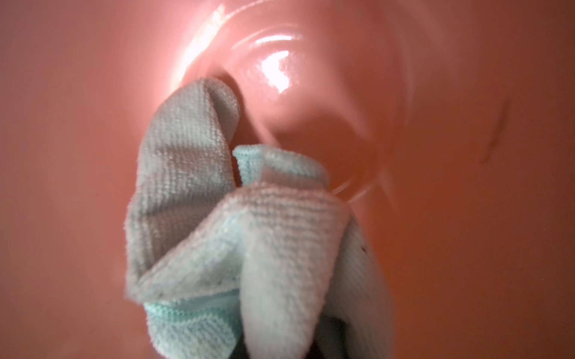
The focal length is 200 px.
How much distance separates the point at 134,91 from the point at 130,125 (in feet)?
0.058

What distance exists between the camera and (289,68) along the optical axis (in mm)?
105

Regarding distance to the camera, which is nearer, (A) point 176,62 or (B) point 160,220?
(B) point 160,220

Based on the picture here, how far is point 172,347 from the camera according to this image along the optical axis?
73 mm

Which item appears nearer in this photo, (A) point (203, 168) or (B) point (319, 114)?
(A) point (203, 168)

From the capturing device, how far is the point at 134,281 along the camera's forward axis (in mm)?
66

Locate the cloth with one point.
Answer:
[249,235]

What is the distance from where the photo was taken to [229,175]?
8.6cm

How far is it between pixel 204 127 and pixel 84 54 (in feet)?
0.249

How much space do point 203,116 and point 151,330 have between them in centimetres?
8.1

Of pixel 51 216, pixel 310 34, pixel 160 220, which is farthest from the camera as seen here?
pixel 51 216

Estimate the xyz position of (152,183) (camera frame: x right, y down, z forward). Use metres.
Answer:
(-0.046, 0.002, 0.074)

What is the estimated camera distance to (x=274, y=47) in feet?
0.339

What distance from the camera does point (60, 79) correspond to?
0.103 meters

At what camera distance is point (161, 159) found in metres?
0.080

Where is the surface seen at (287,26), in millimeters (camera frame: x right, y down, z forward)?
(5, -70, 100)

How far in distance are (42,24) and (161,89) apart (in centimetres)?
5.5

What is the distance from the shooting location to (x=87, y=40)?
9.9 cm
